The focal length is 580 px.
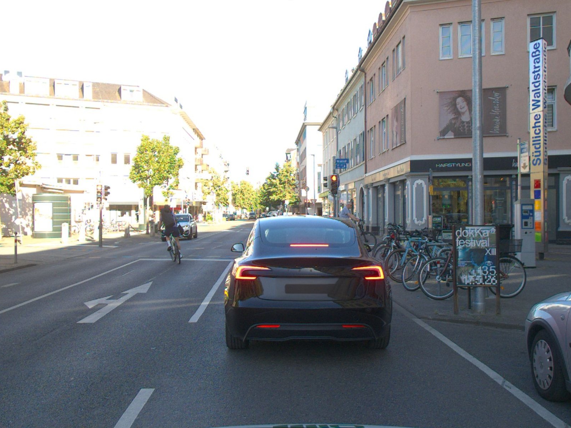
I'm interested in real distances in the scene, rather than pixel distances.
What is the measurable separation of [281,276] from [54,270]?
41.8ft

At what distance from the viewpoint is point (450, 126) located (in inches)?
1054

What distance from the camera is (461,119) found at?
26.7 metres

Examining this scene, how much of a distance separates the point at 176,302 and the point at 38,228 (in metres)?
29.8

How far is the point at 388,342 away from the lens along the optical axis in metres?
6.29

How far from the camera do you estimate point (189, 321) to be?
26.6ft

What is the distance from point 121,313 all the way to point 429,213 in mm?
20619

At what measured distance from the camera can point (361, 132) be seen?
41595mm

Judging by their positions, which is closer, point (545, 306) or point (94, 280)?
point (545, 306)

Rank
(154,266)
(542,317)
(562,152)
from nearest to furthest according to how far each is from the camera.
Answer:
(542,317) < (154,266) < (562,152)

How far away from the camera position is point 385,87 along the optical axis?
1346 inches

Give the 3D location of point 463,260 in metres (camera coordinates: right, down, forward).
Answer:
(2.64, 0.66, 8.54)

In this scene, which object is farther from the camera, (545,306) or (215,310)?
(215,310)

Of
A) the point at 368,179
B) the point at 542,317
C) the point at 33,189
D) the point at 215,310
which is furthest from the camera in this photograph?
the point at 33,189

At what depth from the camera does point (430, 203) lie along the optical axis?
27.2 m

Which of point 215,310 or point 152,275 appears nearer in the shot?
point 215,310

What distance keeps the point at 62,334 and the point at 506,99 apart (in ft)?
77.2

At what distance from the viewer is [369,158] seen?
128 ft

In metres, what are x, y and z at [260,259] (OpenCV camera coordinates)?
(-0.25, 0.44, 5.79)

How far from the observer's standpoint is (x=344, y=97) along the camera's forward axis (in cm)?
4904

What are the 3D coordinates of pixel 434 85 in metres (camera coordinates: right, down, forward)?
(7.02, -5.77, 27.05)

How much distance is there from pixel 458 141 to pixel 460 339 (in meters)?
21.2

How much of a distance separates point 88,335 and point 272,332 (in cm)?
285
